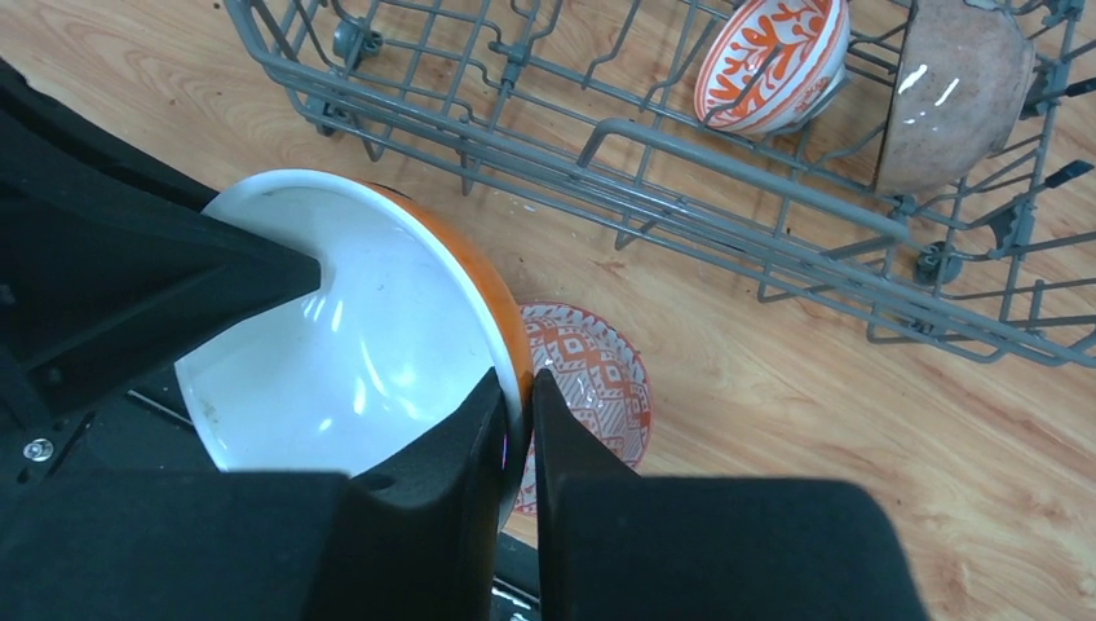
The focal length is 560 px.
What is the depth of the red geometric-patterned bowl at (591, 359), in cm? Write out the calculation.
Real span ≈ 9.4 cm
Edges: (536, 302), (650, 435)
Span in the image = √((650 - 536)² + (435 - 302)²) = 175 px
Distance from the camera = focal length · real span / span in the image = 560 · 9.4 / 175 = 30.1 cm
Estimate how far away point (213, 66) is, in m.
0.393
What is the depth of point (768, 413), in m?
0.417
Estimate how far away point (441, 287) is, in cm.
17.5
